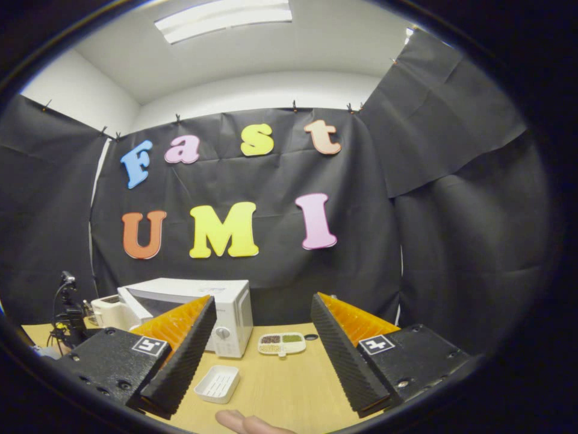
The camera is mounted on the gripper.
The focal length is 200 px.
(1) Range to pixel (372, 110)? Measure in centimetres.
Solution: 94.2
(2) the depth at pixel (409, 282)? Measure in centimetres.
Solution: 79.7
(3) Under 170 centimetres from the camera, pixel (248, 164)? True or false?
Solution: true
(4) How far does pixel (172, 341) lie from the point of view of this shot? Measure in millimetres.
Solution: 67
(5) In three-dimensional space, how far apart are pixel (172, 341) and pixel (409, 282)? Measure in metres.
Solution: 1.045
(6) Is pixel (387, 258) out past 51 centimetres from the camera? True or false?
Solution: true
